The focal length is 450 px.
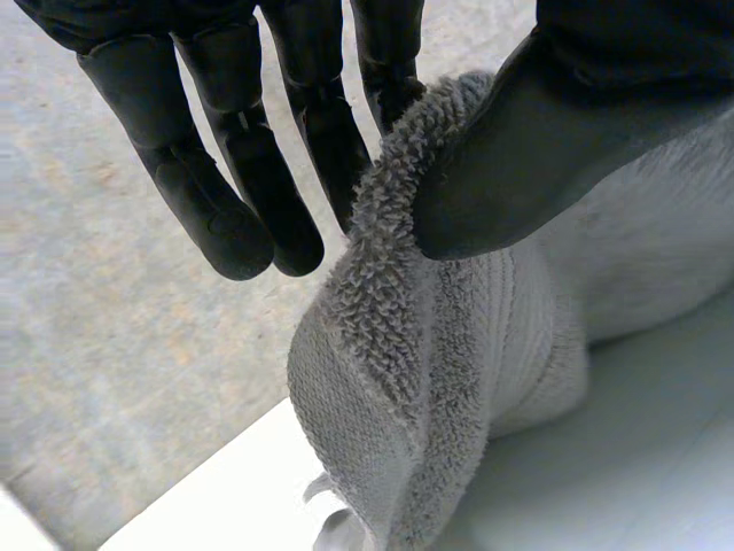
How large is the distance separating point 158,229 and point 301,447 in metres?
0.36

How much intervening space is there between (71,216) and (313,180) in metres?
0.34

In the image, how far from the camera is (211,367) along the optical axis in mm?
652

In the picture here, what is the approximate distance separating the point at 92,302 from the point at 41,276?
68mm

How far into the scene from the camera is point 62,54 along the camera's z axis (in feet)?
1.99

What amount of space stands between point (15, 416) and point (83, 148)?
1.180 feet

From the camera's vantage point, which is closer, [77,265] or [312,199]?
[77,265]

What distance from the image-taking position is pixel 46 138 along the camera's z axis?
59.3cm

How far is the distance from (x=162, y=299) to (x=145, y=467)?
0.23 meters

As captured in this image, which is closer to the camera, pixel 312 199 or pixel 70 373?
pixel 70 373

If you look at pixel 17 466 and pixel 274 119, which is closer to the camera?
pixel 17 466

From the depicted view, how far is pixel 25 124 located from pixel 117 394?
0.38m

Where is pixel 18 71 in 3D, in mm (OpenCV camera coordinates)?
(-458, -272, 587)

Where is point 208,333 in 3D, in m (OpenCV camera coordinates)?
(-0.232, 0.079, 0.653)

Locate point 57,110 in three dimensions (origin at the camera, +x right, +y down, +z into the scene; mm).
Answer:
(-417, -227, 600)

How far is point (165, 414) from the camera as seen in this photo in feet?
2.06

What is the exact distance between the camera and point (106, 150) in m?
0.62

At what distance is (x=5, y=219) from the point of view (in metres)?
0.57

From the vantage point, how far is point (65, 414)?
0.59m

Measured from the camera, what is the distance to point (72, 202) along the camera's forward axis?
601 mm

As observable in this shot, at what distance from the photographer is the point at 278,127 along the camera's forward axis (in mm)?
704
